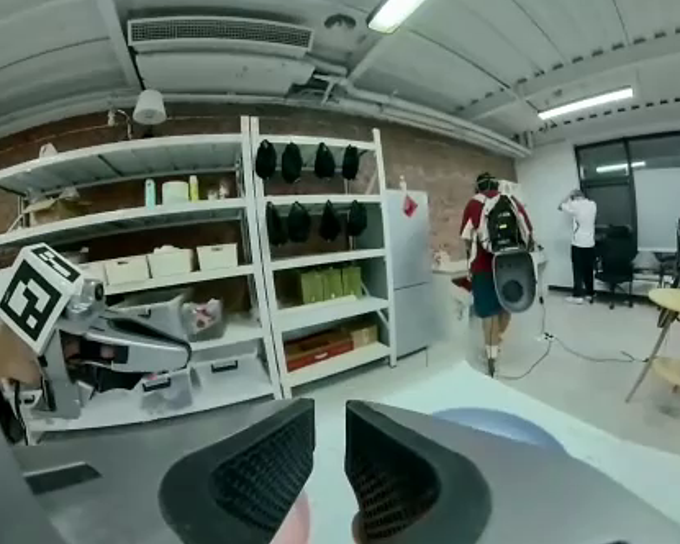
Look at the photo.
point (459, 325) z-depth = 2.61 m.
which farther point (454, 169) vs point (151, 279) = Point (454, 169).
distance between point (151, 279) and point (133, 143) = 0.83 m.
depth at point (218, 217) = 1.90 m.
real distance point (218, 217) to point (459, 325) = 2.66 m.
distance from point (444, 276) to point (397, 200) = 1.01 m.
